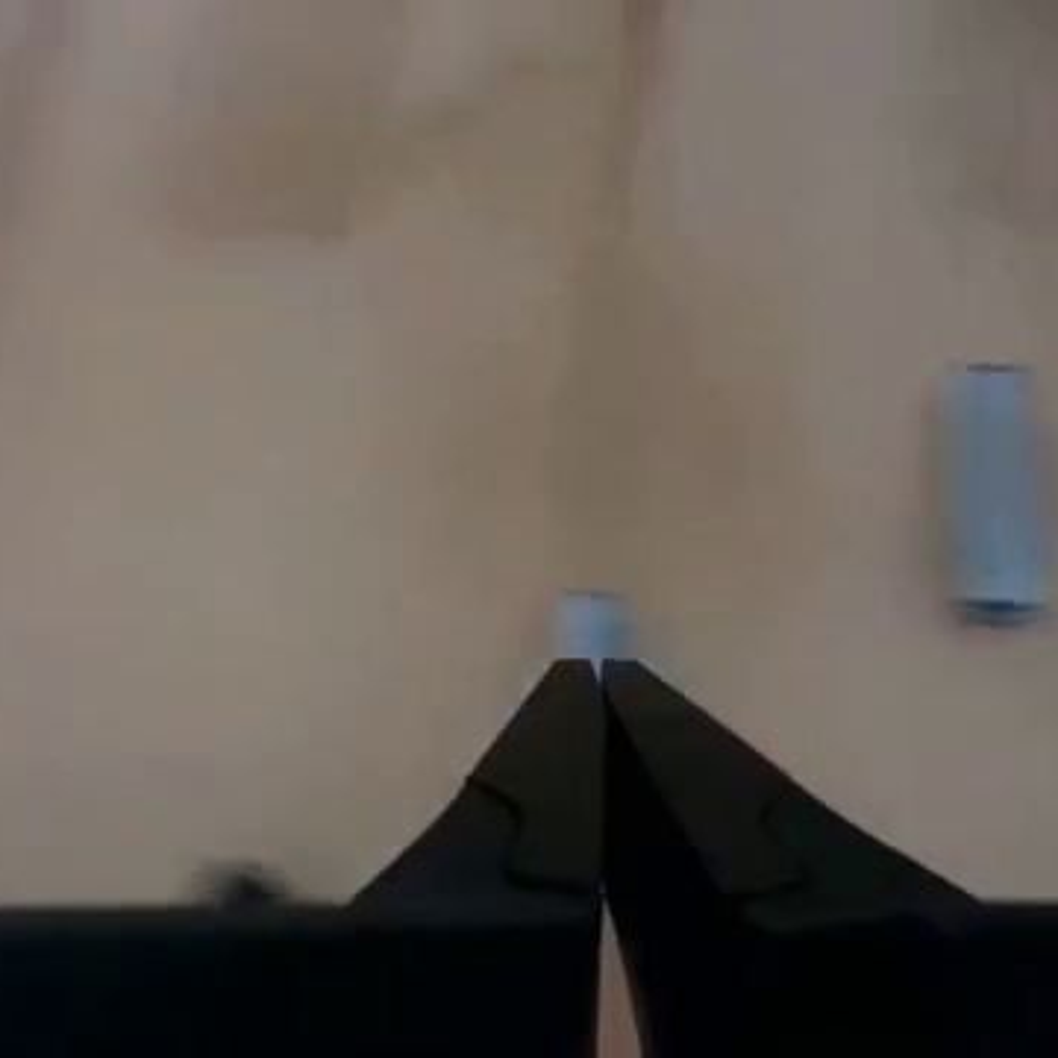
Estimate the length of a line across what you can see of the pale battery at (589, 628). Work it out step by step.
True size ≈ 1.3 cm
Edge pixels: (553, 628), (633, 628)
Size in the image = 633 − 553 = 80 px
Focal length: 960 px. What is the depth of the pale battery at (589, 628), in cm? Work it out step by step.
Depth = focal length × true size / size in the image = 960 × 1.3 / 80 = 15.6 cm
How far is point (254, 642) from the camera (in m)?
0.153
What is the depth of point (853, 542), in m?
0.155
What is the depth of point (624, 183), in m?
0.188
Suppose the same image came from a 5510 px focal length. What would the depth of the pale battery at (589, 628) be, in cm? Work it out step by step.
Depth = focal length × true size / size in the image = 5510 × 1.3 / 80 = 89.5 cm
